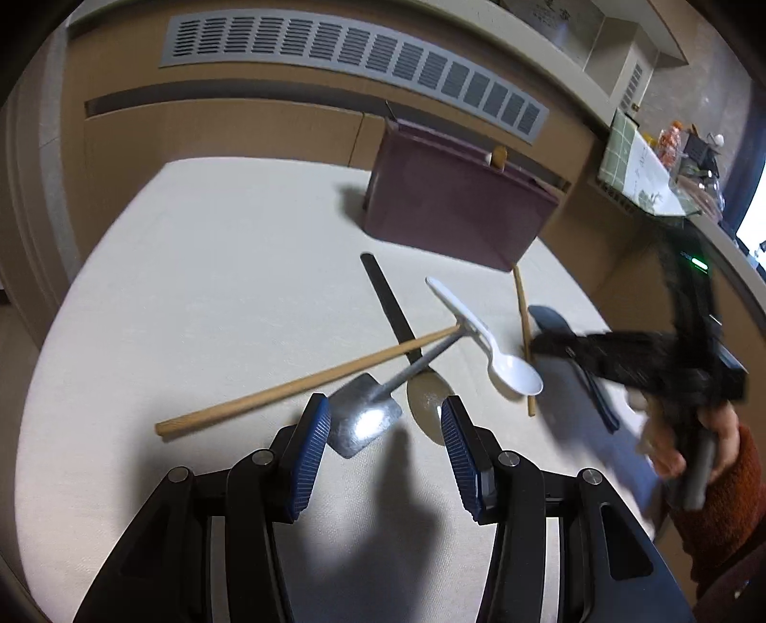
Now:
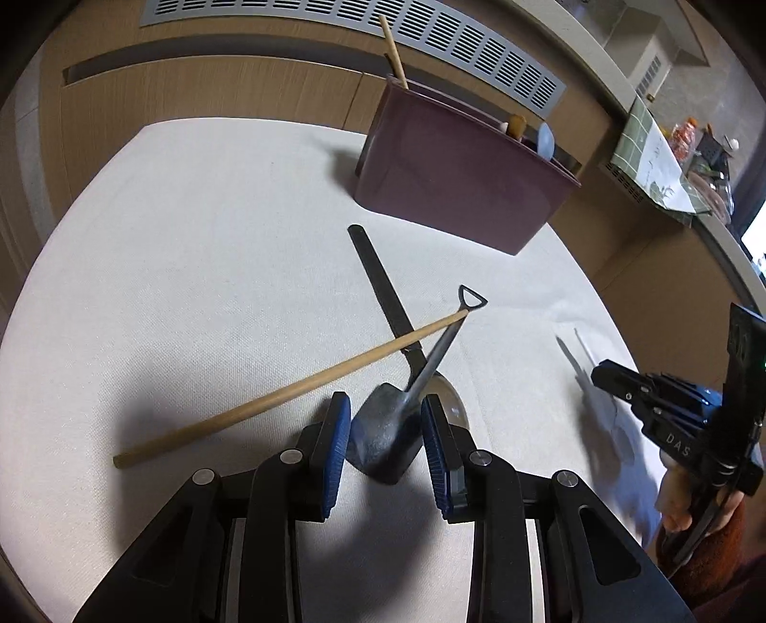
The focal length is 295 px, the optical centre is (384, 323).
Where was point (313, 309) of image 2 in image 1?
[335, 321]
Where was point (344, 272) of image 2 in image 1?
[359, 292]
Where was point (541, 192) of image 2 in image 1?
[527, 213]
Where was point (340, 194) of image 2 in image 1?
[350, 226]
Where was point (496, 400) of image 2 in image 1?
[494, 393]
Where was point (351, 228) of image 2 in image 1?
[362, 256]
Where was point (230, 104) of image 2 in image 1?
[246, 144]
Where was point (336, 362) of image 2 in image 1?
[356, 362]
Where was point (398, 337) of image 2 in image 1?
[401, 343]
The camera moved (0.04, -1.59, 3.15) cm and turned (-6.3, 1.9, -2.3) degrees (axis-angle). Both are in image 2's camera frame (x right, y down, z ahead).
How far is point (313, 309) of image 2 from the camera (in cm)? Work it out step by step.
Match in image 1: (335, 321)
Lens distortion: small
With the camera's turn undone = (335, 321) rotated by (6.3, -1.9, 2.3) degrees = (325, 286)
Disparity in y = 286 - 309 = -23 px
Pixels from centre = 286 - 323 = -37 px
Depth = (focal length · move down - pixels from centre · move ahead) / disparity = (295 · (-1.59) - (-37) · 3.15) / (-23) = (-469.05 - (-116.55)) / (-23) = -352.5 / (-23) = 15.3 cm
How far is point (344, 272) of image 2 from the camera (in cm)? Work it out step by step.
Match in image 1: (359, 292)
Lens distortion: small
With the camera's turn undone = (359, 292) rotated by (6.3, -1.9, 2.3) degrees = (351, 257)
Disparity in y = 257 - 272 = -15 px
Pixels from centre = 257 - 323 = -66 px
Depth = (focal length · move down - pixels from centre · move ahead) / disparity = (295 · (-1.59) - (-66) · 3.15) / (-15) = (-469.05 - (-207.9)) / (-15) = -261.15 / (-15) = 17.4 cm
